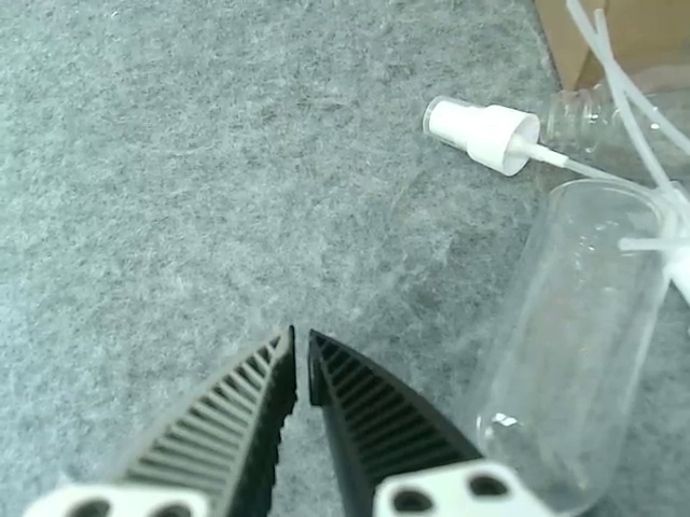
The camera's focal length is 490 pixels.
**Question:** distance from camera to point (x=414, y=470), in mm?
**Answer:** roughly 79 millimeters

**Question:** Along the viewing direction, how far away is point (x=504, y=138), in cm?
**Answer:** roughly 17.8 centimeters

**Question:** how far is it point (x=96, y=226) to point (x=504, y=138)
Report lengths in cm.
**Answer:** roughly 17.7 centimeters

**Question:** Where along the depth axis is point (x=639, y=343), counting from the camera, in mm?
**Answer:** roughly 158 millimeters

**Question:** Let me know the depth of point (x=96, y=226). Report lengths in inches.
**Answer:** roughly 8.6 inches

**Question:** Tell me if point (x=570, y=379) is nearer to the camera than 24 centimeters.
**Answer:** yes

